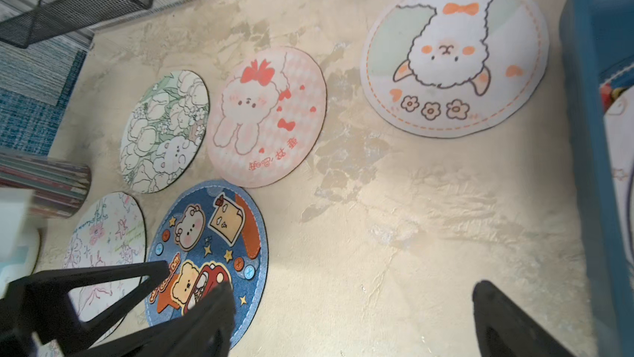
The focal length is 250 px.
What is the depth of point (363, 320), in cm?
22.4
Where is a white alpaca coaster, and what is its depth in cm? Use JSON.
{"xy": [452, 66], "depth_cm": 25.6}
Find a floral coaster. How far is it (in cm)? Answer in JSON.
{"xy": [165, 128], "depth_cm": 38.0}
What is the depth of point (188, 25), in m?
0.435
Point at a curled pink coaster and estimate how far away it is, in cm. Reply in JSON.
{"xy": [267, 119], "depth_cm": 31.8}
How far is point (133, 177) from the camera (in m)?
0.374
